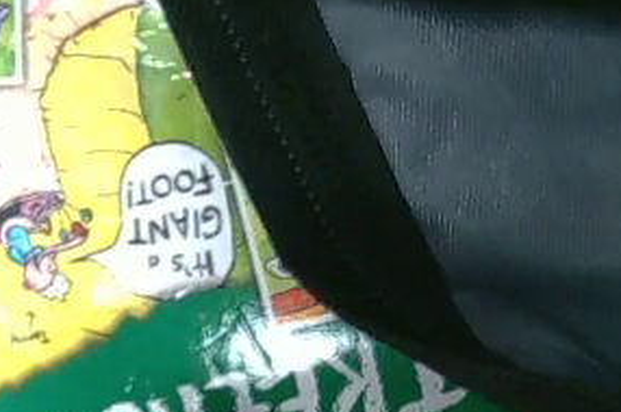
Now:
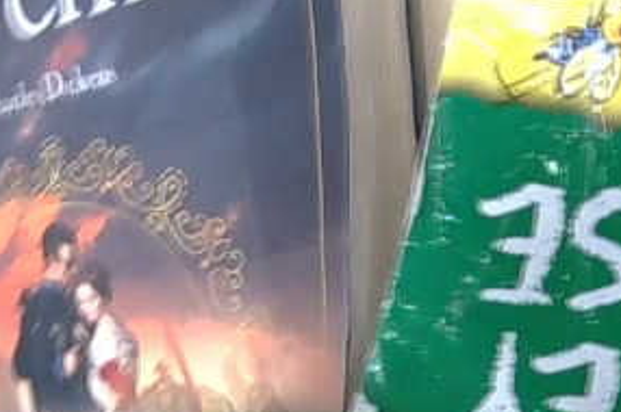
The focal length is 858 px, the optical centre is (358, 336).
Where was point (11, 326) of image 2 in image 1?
out of view
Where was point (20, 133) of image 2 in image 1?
out of view
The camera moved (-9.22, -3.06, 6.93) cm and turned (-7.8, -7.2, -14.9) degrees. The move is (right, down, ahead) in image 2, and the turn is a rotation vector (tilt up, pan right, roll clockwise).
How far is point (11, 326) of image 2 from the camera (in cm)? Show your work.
Match in image 1: out of view, so can't triangulate
Estimated depth ≈ 16.9 cm
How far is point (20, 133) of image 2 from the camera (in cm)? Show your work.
Match in image 1: out of view, so can't triangulate
Estimated depth ≈ 16.2 cm
